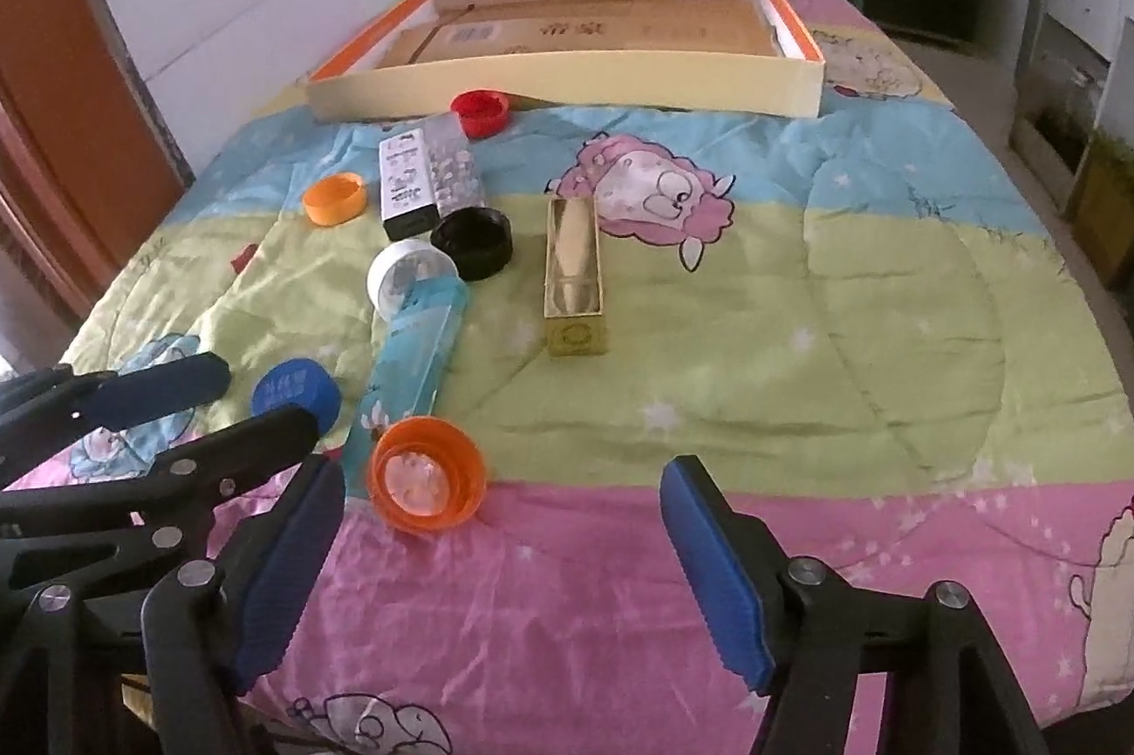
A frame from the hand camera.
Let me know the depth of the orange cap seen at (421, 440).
Approximately 5.4 inches
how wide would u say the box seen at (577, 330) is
Approximately 0.7 inches
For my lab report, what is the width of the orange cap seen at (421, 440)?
Approximately 1.2 inches
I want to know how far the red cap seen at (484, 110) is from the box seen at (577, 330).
Approximately 6.7 inches
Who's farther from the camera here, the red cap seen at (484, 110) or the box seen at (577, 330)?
The red cap
